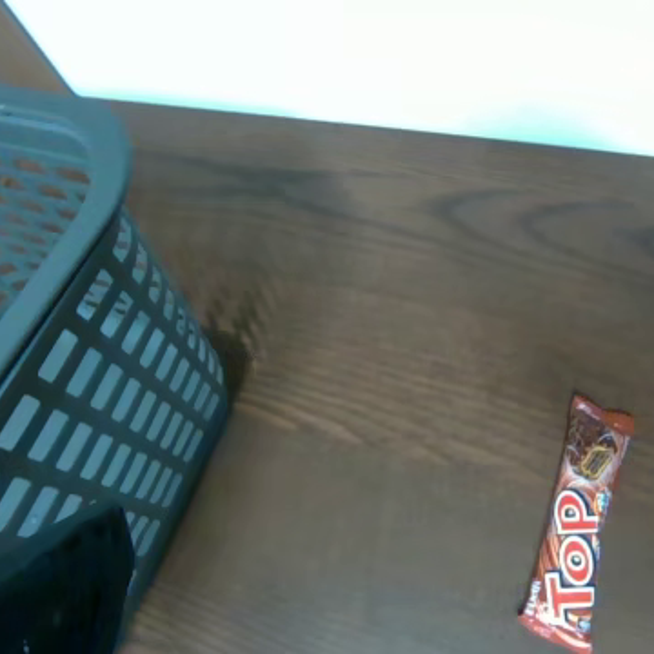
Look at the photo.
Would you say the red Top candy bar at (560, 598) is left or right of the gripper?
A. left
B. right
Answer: B
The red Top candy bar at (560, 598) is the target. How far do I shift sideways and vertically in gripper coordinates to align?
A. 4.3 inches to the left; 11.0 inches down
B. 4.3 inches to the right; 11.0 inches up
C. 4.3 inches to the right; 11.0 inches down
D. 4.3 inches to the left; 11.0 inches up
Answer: C
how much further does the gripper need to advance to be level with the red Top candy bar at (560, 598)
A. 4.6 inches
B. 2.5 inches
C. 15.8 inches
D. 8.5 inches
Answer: D
